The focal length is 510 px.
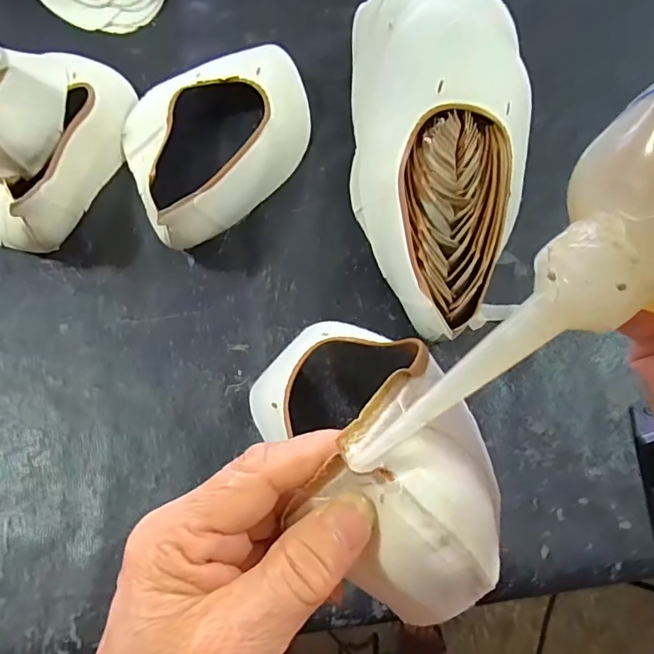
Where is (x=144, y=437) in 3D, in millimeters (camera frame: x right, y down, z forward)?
(-132, 81, 372)

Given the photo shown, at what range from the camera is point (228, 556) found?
0.149m

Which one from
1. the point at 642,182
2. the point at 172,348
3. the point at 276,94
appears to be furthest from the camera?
the point at 276,94

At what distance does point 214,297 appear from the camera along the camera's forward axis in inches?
16.42

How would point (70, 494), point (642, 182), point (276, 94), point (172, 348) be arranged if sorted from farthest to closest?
1. point (276, 94)
2. point (172, 348)
3. point (70, 494)
4. point (642, 182)

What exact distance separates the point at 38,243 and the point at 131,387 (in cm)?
13.2

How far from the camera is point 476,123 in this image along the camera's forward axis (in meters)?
0.371

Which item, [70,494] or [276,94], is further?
[276,94]

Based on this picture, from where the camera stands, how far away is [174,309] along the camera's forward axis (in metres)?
0.413

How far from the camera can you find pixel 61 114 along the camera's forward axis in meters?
0.461

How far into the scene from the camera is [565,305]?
0.135m

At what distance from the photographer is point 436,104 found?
0.388 metres

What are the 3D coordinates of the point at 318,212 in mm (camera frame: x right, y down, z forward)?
(-8, -101, 453)

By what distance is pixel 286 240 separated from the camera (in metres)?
0.439

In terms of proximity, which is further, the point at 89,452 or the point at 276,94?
the point at 276,94

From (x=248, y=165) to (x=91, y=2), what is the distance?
29.6cm

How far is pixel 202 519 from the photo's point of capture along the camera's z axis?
5.65 inches

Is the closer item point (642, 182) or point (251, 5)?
point (642, 182)

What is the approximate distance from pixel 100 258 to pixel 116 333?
72 millimetres

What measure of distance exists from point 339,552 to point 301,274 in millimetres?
302

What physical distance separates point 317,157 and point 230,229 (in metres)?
0.110

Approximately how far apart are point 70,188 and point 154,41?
0.221 m

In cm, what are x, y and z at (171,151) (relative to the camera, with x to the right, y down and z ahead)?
(-14.2, -16.0, 47.3)
